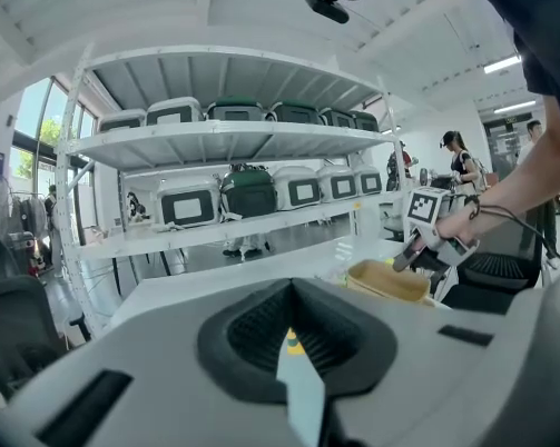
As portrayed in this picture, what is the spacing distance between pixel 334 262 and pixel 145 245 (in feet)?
3.370

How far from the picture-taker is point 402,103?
2741 mm

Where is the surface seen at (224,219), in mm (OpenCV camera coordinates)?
(-259, -14, 767)

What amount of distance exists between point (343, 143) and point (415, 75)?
281.8cm

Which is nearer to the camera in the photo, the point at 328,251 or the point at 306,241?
the point at 328,251

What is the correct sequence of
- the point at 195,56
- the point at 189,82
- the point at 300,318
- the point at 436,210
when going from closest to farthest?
the point at 300,318 < the point at 436,210 < the point at 195,56 < the point at 189,82

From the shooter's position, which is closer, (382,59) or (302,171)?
(302,171)

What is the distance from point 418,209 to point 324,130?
0.648 meters

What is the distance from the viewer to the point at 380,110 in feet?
10.780

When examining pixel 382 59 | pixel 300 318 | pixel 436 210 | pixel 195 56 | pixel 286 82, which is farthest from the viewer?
pixel 382 59

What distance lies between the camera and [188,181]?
27.28 inches

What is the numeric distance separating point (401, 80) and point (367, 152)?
2250 mm

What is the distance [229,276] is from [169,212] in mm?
574

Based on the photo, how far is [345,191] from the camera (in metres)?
1.047

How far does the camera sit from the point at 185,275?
110.7 cm

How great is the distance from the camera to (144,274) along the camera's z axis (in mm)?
2126

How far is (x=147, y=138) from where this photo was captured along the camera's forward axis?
476 millimetres

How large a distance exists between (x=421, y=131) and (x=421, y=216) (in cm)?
503.1

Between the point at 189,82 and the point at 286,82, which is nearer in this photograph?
the point at 189,82

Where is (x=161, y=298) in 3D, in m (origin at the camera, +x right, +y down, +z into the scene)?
(-0.643, 0.432, 0.805)

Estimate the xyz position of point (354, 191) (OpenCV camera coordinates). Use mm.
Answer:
(520, -212, 1086)

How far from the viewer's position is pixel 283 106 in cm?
74.5

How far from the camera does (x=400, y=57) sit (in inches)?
52.58
